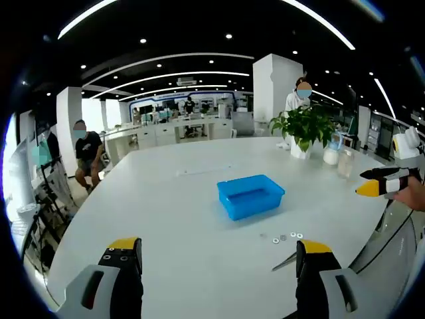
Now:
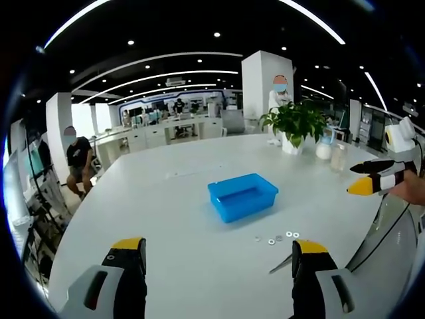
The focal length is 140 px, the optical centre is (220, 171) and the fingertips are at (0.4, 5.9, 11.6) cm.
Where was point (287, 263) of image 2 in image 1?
[290, 261]
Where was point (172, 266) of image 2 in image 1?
[176, 260]
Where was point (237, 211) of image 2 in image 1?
[244, 210]
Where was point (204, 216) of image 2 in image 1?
[211, 215]
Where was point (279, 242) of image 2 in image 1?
[283, 241]
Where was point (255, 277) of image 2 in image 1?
[258, 274]
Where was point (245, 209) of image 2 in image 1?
[252, 208]
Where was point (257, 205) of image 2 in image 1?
[264, 205]
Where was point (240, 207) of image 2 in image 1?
[248, 206]
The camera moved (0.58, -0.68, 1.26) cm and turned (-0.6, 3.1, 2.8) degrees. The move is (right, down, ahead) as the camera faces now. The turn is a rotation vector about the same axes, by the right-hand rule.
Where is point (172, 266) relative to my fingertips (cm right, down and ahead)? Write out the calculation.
In image 1: (176, 260)
Lens distortion: too large to triangulate
Depth by eye ≈ 22.6 cm
Right of the camera ≈ -9.6 cm
Down from the camera ≈ 19.1 cm
From the fingertips = (right, down, depth) - fingertips = (-9.6, 19.1, 22.6) - (0.4, 5.9, 11.6) = (-10.0, 13.2, 11.0) cm
Between the fingers? no
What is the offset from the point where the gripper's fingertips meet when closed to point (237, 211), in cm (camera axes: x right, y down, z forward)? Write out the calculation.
In image 1: (244, 210)
Lens distortion: small
Corrected for the turn = (244, 210) rotated by (0.6, -3.1, -2.8) degrees = (238, 207)
Disparity in y = 207 - 211 = -4 px, too small to triangulate
Depth by eye ≈ 32.8 cm
Right of the camera ≈ 4.2 cm
Down from the camera ≈ 9.6 cm
From the fingertips = (right, down, depth) - fingertips = (4.2, 9.6, 32.8) - (0.4, 5.9, 11.6) = (3.8, 3.7, 21.2) cm
Between the fingers? no
